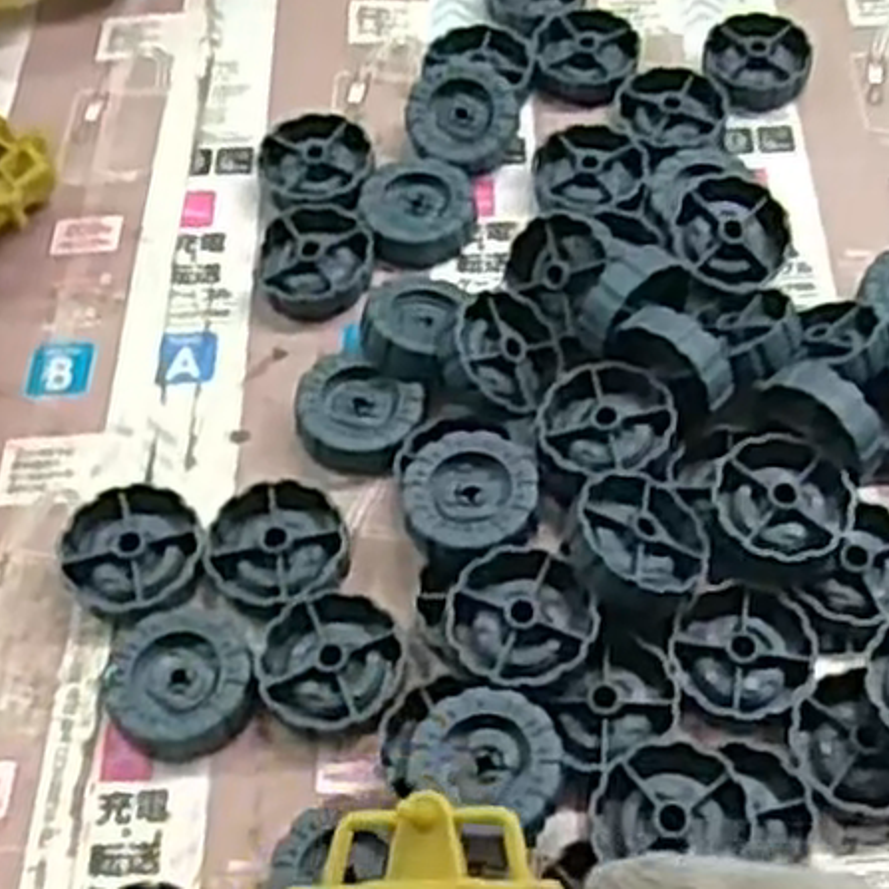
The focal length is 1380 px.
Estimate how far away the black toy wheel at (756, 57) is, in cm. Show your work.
Opposite edges: (701, 61), (813, 61)
Real size ≈ 4.1 cm
Size in pixels = 813 - 701 = 112 px
Distance from the camera = focal length · real size / size in pixels = 1380 · 4.1 / 112 = 50.5 cm
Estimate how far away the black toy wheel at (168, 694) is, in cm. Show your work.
Opposite edges: (180, 607), (179, 763)
Real size ≈ 4.2 cm
Size in pixels = √((180 - 179)² + (763 - 607)²) = 156 px
Distance from the camera = focal length · real size / size in pixels = 1380 · 4.2 / 156 = 37.2 cm
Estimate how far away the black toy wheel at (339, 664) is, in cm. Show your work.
Opposite edges: (255, 664), (405, 664)
Real size ≈ 4.1 cm
Size in pixels = 405 - 255 = 150 px
Distance from the camera = focal length · real size / size in pixels = 1380 · 4.1 / 150 = 37.7 cm
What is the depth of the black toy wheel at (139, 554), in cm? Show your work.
Opposite edges: (58, 551), (202, 551)
Real size ≈ 4.1 cm
Size in pixels = 202 - 58 = 144 px
Distance from the camera = focal length · real size / size in pixels = 1380 · 4.1 / 144 = 39.3 cm
